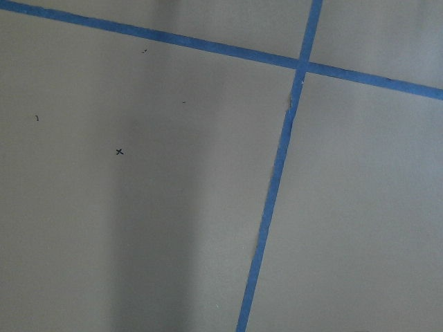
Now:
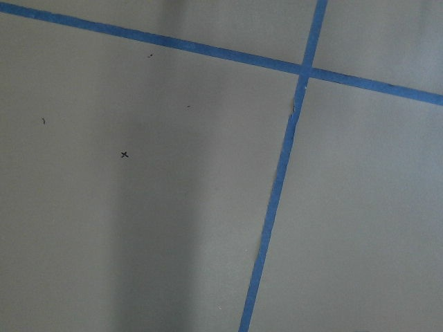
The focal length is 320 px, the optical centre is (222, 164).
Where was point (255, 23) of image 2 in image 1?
[251, 17]
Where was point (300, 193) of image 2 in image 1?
[298, 189]
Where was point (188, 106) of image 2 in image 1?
[184, 102]
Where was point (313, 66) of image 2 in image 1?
[310, 60]
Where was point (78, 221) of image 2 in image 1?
[73, 220]
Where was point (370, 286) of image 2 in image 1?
[369, 283]
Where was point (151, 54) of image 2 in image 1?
[146, 50]
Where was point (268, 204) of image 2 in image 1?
[266, 201]
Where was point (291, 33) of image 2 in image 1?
[287, 27]
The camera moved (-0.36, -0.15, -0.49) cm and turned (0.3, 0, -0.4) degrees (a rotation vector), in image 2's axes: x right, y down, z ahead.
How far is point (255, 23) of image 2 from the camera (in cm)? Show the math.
Match in image 1: (251, 17)
Lens distortion: small
Corrected for the turn = (251, 17) rotated by (-0.3, 0, 0.4) degrees = (252, 19)
Disparity in y = 19 - 23 = -4 px, too small to triangulate
Depth by eye ≈ 32.5 cm
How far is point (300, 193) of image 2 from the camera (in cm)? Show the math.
Match in image 1: (298, 189)
Lens distortion: small
Corrected for the turn = (298, 189) rotated by (-0.3, 0, 0.4) degrees = (298, 191)
Disparity in x = 298 - 300 = -2 px, too small to triangulate
Depth by eye ≈ 33.9 cm
